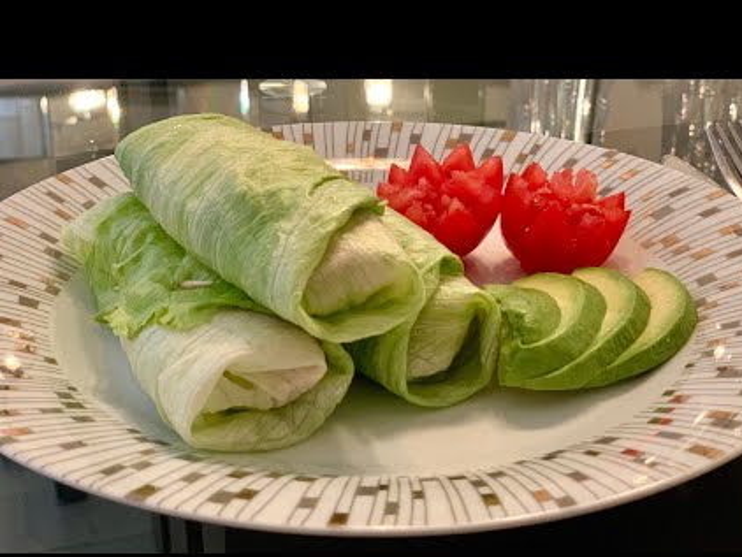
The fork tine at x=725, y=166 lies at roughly 29.9 inches from the camera.
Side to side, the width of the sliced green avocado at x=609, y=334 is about 1.3 inches.
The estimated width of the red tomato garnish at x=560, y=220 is 2.0 inches.
